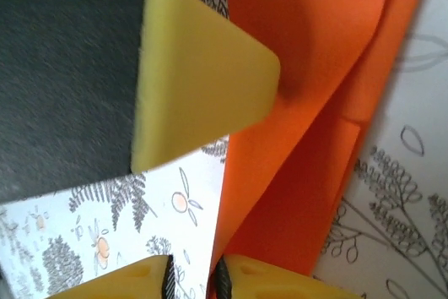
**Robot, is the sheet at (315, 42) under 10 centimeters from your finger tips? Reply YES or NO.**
YES

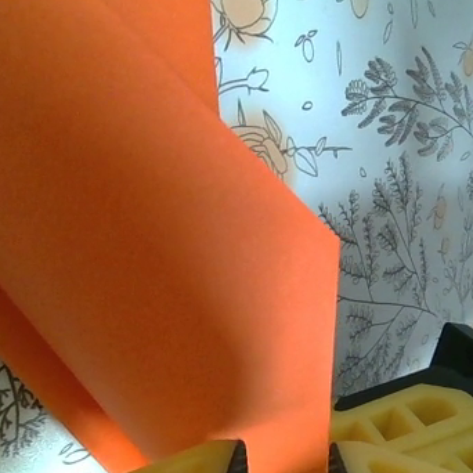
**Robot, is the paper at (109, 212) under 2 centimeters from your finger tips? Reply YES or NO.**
NO

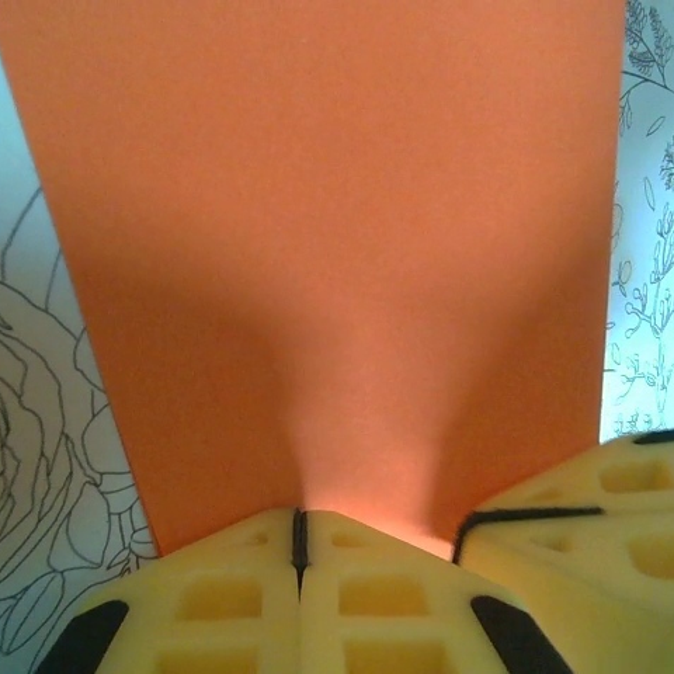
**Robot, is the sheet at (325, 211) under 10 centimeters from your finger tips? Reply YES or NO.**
YES

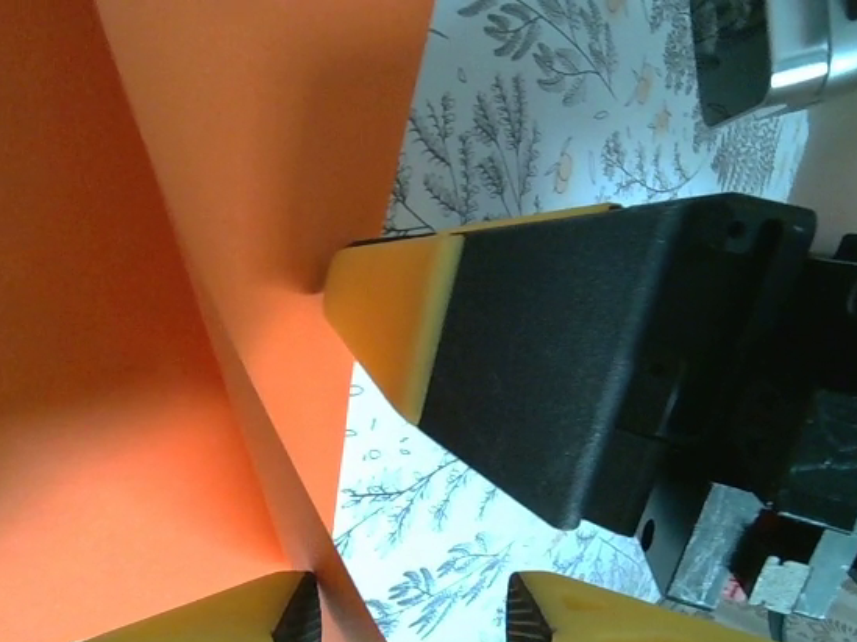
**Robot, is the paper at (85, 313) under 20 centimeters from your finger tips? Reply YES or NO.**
YES

